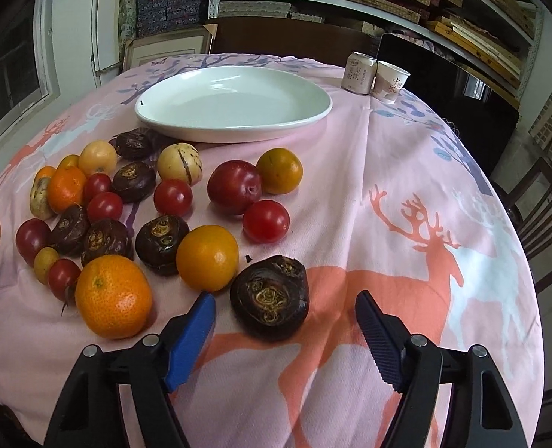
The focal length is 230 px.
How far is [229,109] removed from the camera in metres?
0.276

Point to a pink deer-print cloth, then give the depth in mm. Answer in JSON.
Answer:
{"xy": [416, 203], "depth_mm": 200}

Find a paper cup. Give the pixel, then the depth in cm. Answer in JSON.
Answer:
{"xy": [390, 80], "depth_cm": 36.0}

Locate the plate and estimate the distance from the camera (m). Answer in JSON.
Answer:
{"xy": [231, 102], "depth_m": 0.292}

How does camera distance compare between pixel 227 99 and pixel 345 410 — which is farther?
pixel 227 99

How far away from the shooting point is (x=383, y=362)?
0.238ft

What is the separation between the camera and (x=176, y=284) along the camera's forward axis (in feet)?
0.425

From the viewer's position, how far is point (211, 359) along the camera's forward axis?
0.329 ft

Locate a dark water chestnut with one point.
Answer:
(270, 296)

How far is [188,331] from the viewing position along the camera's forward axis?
0.257 ft

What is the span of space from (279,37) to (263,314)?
1.309 metres

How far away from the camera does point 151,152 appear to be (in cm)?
20.9

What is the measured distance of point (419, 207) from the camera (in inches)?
7.75

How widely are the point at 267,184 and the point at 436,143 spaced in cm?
29.4

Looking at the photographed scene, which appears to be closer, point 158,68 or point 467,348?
point 467,348

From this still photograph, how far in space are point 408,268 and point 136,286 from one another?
6.90 inches

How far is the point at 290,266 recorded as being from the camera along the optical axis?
0.125 meters

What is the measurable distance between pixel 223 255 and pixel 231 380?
0.065 m

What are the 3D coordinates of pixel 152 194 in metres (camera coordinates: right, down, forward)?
(-0.107, -0.026, 0.177)

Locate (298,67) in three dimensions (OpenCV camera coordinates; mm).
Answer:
(53, -402, 488)

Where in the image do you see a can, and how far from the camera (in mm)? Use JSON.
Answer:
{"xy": [359, 73], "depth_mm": 376}

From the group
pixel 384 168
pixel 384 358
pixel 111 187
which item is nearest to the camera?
pixel 384 358
